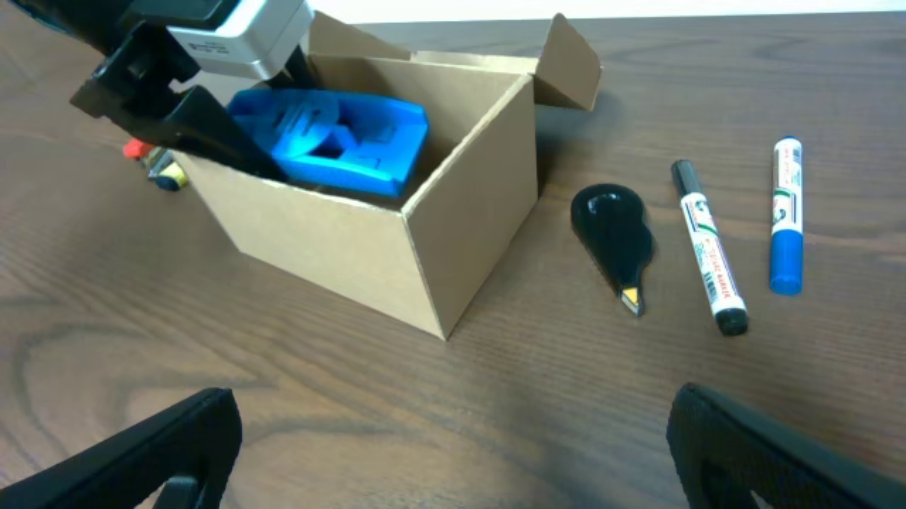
Operator: what sideways move puts the gripper in line with the blue marker located at x=787, y=149?
Robot: 22.8 centimeters right.
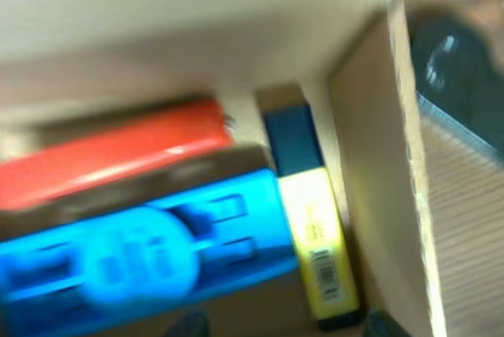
Operator: what sideways move puts the gripper in line with the lid located at x=292, y=130?
Robot: 0.6 centimeters right.
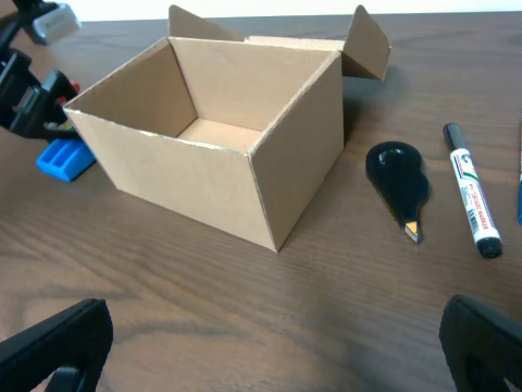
Operator: what sideways move puts the gripper in line with the lid located at x=365, y=49?
Robot: 7.9 centimeters right.
